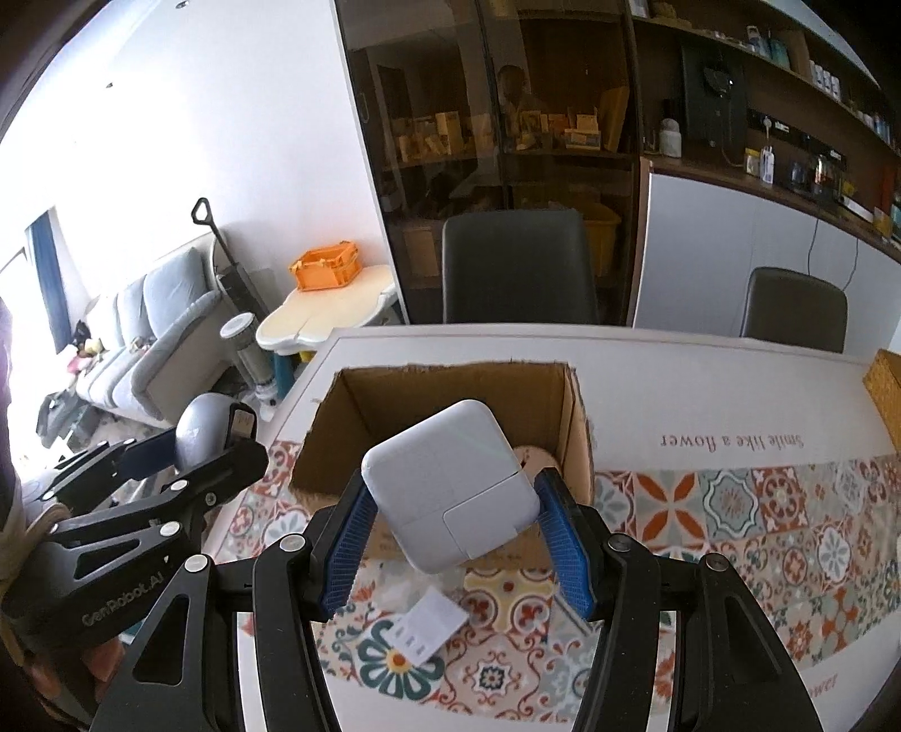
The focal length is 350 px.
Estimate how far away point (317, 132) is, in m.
1.127
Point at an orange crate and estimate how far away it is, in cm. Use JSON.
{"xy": [324, 268], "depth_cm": 137.2}
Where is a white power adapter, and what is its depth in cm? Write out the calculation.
Location: (449, 483)
Opposite edges: (387, 522), (515, 455)
Size in the image = sqrt((515 - 387)**2 + (522 - 455)**2) = 144 px
Actual size ~ 4.0 cm
Distance = focal length * actual size / size in the image = 350 * 4.0 / 144 = 9.7 cm
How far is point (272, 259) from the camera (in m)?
1.634
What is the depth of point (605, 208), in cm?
104.5
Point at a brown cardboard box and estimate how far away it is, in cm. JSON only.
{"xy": [533, 400], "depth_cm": 33.9}
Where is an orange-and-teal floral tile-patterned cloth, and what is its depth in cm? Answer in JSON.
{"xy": [514, 641], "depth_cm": 26.3}
